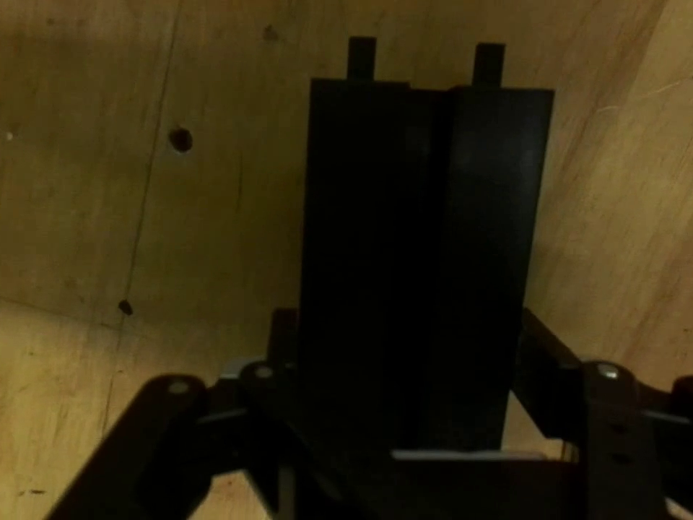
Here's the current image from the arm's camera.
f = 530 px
[request] Quick one: depth of point x=636, y=443?
[reply] 3.7 inches
[request] Tell me the distance from the viewpoint to point x=195, y=270.
[reply] 7.9 inches
[request] For this image, determine the depth of point x=6, y=403.
[reply] 8.5 inches
